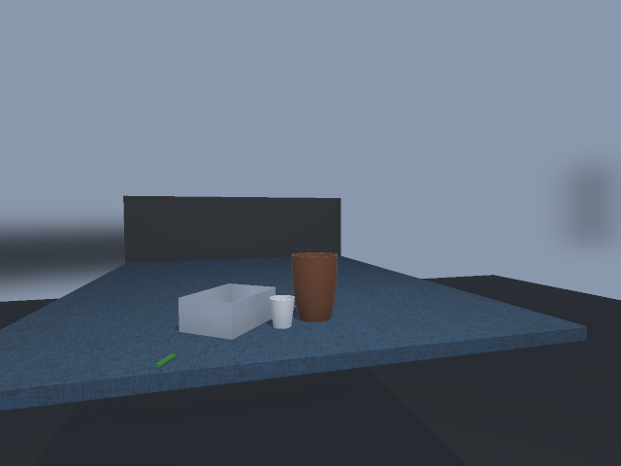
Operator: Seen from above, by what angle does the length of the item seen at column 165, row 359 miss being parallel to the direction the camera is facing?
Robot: 12 deg
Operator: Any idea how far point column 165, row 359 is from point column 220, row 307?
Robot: 13.8 cm
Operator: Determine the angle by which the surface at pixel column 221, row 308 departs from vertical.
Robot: 1 deg
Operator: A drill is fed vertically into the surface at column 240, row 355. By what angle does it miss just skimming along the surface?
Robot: 90 deg
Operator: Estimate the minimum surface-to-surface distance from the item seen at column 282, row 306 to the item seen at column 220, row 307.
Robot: 2.1 cm
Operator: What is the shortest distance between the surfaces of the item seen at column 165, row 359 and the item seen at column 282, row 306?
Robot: 20.4 cm
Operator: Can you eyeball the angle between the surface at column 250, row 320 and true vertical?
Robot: 0 deg
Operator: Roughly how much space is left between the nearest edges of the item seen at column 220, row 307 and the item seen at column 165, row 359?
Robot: 10.5 cm
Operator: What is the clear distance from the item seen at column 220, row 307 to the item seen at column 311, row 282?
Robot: 3.9 cm
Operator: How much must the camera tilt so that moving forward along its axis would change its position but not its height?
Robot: 2 deg
